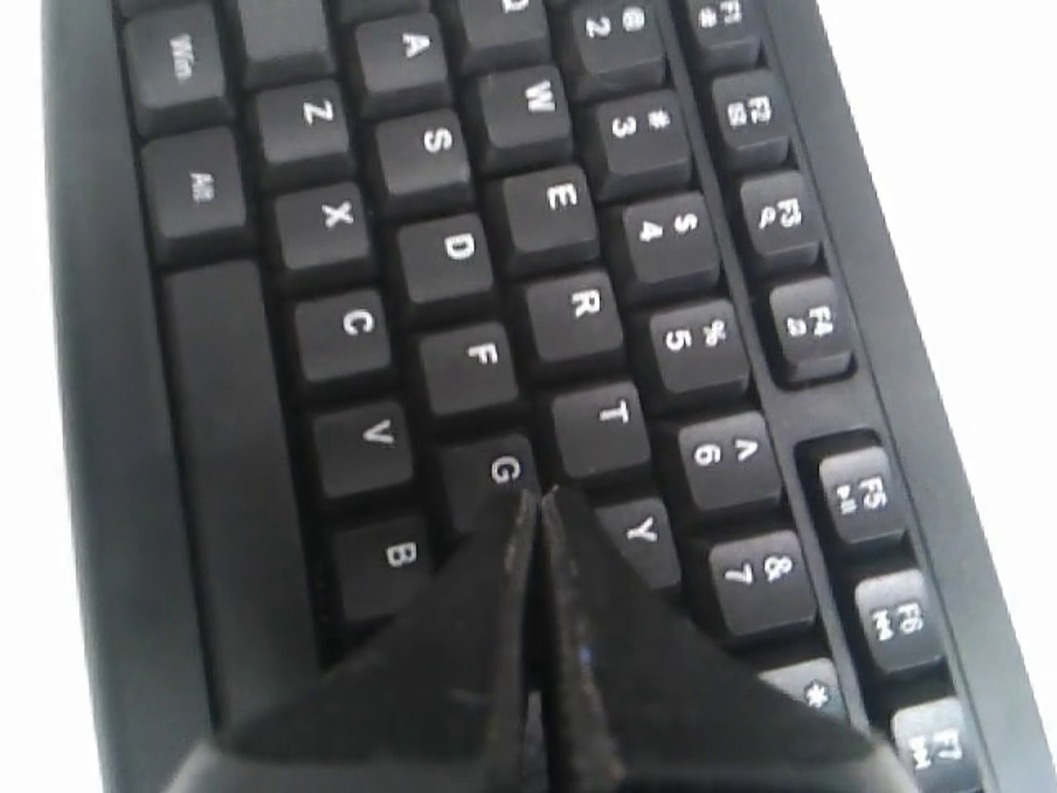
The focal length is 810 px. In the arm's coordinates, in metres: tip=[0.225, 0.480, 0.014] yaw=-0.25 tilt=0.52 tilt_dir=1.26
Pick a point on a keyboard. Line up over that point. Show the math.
Keyboard: at (402, 260)
Going straight down, the gripper lands at: (536, 588)
Error right in the image: about -0.024 m
Error up in the image: about 0.052 m
Image right, in the arm's axes = (cos(yaw), sin(yaw)) = (cos(-0.25), sin(-0.25)) = (0.969, -0.247)
Image up, in the arm's axes = (-sin(yaw), cos(yaw)) = (0.247, 0.969)
Move = error right * image right + error up * image up = -0.024 * (0.969, -0.247) + 0.052 * (0.247, 0.969) = (-0.010, 0.056) m
Goal = tip + move = (0.225, 0.480) + (-0.010, 0.056) = (0.215, 0.536) m
Length of the move = sqrt((-0.010)^2 + 0.056^2) = 0.057 m
Lined up already (within 0.02 m)? 0.057 >= 0.02, so no
